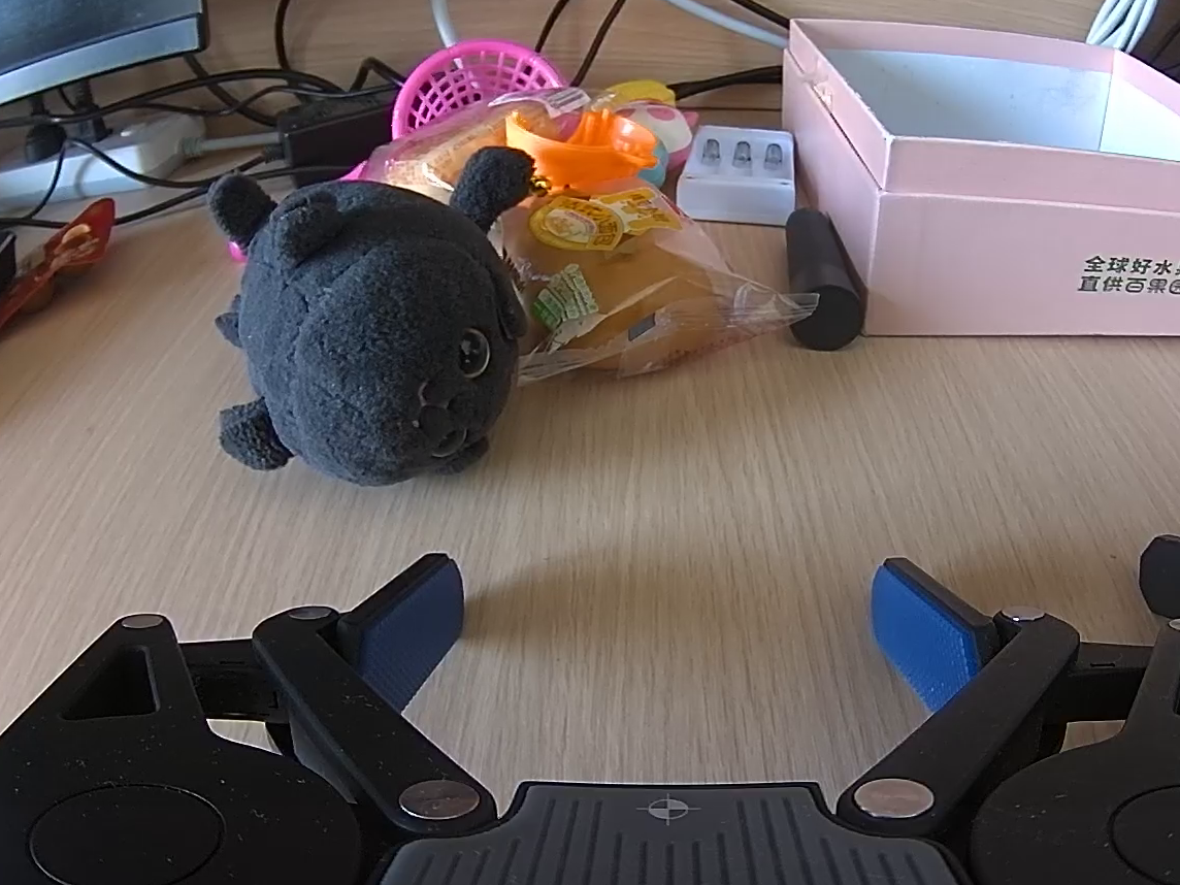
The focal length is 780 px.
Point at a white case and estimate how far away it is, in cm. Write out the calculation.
Location: (739, 186)
Edge pixels: (682, 172), (794, 178)
Size in the image = √((794 - 682)² + (178 - 172)²) = 112 px
Actual size ≈ 4.8 cm
Distance from the camera = focal length × actual size / size in the image = 780 × 4.8 / 112 = 33.4 cm
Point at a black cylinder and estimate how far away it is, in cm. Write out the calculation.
Location: (823, 292)
Edge pixels: (788, 281), (859, 277)
Size in the image = √((859 - 788)² + (281 - 277)²) = 71 px
Actual size ≈ 2.4 cm
Distance from the camera = focal length × actual size / size in the image = 780 × 2.4 / 71 = 26.4 cm
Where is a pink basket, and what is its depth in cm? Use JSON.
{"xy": [472, 80], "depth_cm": 33.9}
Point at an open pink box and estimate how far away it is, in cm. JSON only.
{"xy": [1086, 256], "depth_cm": 23.4}
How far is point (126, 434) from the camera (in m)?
0.233
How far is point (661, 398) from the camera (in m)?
0.246
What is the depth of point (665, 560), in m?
0.199
